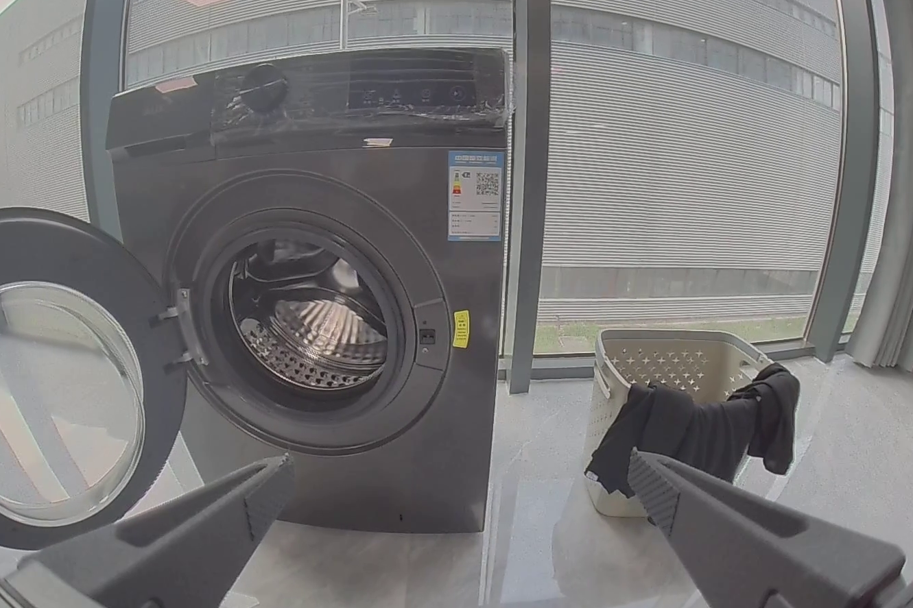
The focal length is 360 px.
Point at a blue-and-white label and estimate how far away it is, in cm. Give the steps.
Position in the image: (475, 188)
Opposite edges: (476, 151), (476, 240)
Size in the image = 240 - 151 = 89 px
Real size ≈ 10.7 cm
Distance from the camera = focal length × real size / size in the image = 360 × 10.7 / 89 = 43.3 cm
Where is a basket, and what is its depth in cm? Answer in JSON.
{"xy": [708, 367], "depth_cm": 74.3}
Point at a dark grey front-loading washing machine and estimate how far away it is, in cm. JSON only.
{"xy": [311, 210], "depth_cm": 42.3}
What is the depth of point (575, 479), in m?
0.76
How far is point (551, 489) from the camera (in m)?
0.73
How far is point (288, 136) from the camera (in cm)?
38.5
